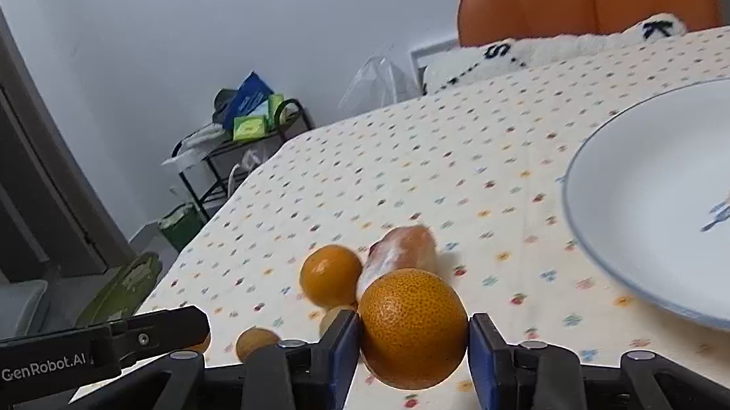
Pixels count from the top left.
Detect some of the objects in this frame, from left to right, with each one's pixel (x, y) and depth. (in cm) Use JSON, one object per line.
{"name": "green cushion", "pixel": [120, 298], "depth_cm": 218.2}
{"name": "clear plastic bag", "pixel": [379, 83], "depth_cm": 165.4}
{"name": "peeled pomelo segment", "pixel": [414, 246], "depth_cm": 26.7}

